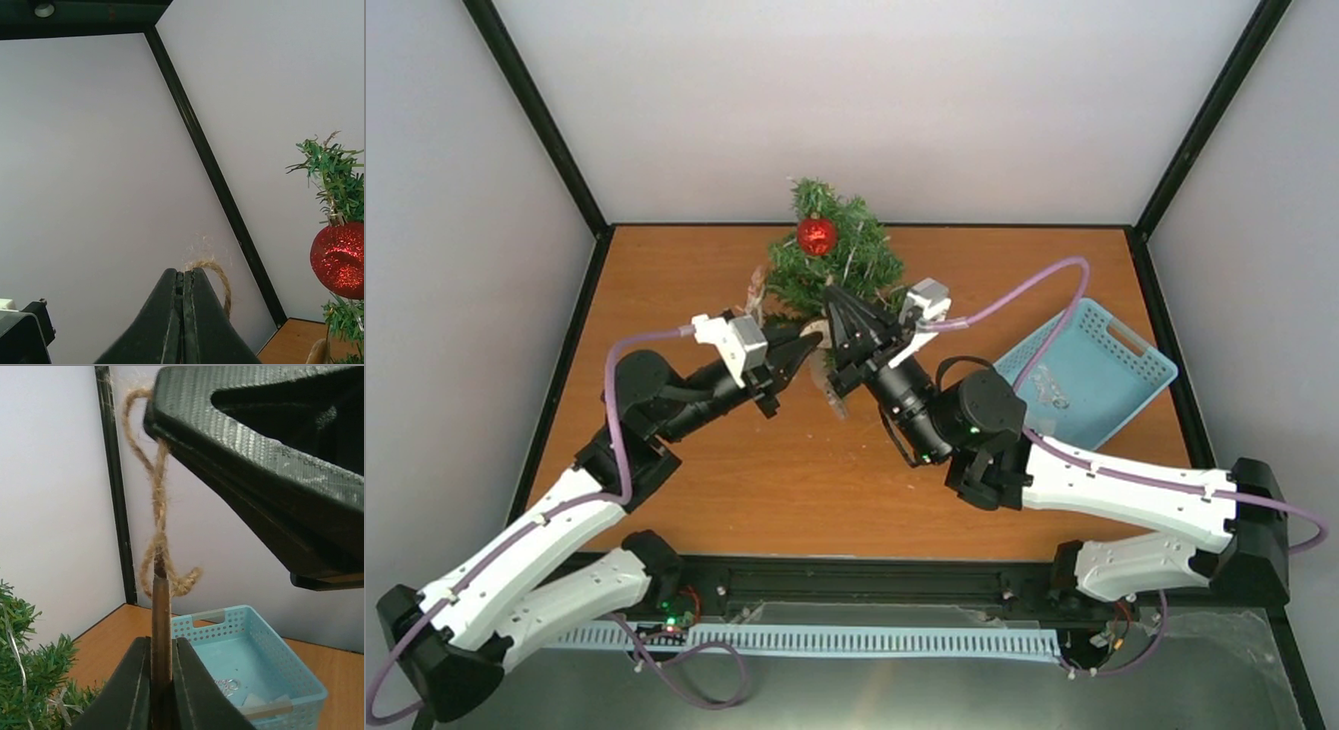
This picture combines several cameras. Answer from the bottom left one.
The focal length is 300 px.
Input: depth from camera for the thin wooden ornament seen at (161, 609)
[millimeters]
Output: roughly 79 mm
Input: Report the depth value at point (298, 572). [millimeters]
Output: roughly 112 mm
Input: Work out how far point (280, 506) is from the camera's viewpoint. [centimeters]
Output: roughly 9 cm
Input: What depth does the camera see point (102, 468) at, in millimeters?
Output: roughly 867 mm
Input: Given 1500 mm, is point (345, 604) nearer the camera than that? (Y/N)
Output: Y
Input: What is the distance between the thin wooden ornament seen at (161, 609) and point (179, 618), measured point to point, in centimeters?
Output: roughly 64 cm
